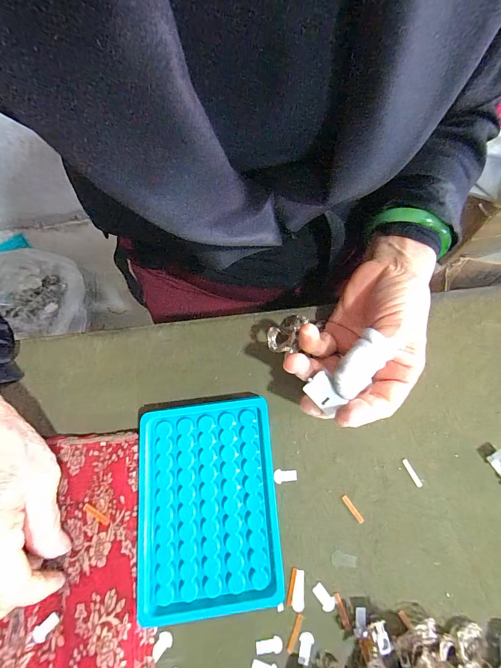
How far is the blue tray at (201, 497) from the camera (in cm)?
22.3
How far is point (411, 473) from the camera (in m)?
0.237
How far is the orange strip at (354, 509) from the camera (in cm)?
23.1
